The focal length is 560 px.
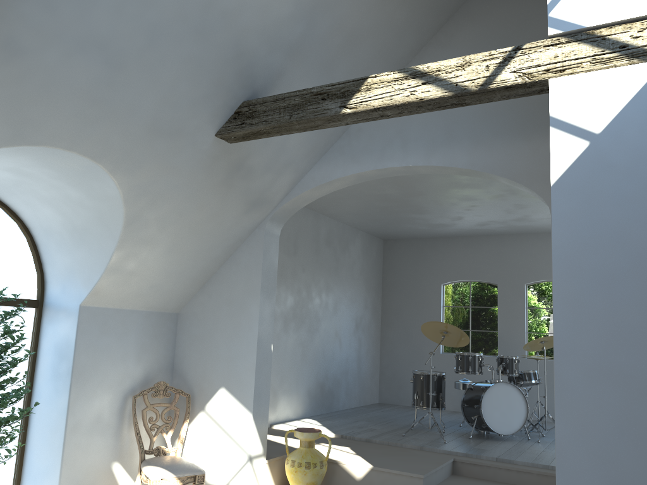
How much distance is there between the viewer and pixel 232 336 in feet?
17.6

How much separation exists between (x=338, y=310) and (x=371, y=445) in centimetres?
286

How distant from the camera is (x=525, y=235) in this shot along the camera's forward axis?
9.19 meters

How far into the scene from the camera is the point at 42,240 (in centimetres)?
489

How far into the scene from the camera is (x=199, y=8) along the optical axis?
3355 mm

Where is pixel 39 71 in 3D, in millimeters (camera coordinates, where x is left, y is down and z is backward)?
(1558, -941, -3074)

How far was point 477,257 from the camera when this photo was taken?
9.53 meters

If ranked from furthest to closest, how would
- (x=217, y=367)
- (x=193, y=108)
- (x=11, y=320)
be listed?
(x=217, y=367) > (x=11, y=320) > (x=193, y=108)

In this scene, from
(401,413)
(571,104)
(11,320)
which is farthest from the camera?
(401,413)

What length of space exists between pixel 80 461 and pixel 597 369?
13.4ft

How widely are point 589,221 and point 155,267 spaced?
357 centimetres

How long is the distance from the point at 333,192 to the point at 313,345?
235cm

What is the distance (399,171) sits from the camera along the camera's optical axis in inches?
194

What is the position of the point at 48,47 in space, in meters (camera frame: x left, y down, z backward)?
(1.48, -1.05, -3.01)

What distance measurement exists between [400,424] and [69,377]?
454 centimetres

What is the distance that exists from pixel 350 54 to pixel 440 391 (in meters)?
4.62

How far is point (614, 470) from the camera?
259 cm

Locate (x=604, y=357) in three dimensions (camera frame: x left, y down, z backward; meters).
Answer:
(-1.34, 0.55, -2.68)

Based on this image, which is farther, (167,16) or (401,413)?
(401,413)

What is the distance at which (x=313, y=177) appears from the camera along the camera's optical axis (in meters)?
5.21

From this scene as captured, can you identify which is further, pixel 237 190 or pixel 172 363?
pixel 172 363

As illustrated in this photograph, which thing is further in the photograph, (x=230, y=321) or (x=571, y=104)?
(x=230, y=321)

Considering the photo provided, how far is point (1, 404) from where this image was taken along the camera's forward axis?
4.08 metres
